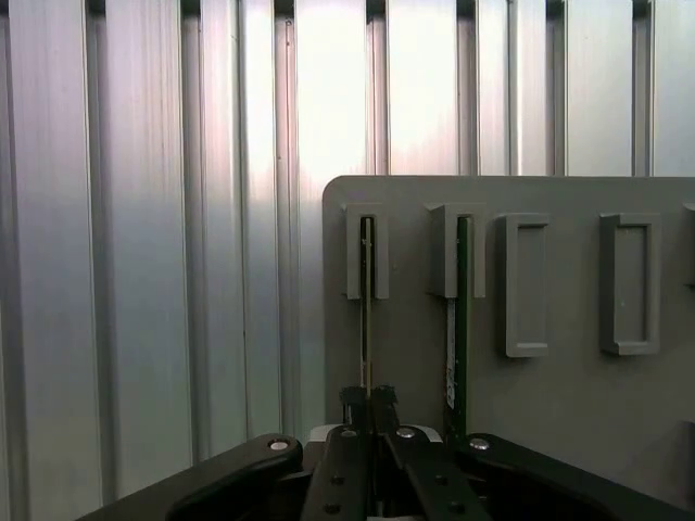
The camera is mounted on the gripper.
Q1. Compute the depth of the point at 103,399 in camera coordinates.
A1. 0.185 meters

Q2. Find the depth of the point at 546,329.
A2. 0.181 meters

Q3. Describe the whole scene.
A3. A black gripper reaches in from the bottom of the photo towards a grey panel with raised rectangular slots. Two thin boards stand upright in the slots on the left, while other slots are empty. Behind the panel is a ridged, silvery metal surface.

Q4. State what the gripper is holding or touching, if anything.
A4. The gripper's fingertips appear to be closed on the thin upright board in the leftmost slot.

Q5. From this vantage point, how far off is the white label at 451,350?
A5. 0.169 meters

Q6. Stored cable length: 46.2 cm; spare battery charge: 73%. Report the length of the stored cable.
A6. 46.2 cm

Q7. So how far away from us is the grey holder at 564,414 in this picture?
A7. 0.183 meters

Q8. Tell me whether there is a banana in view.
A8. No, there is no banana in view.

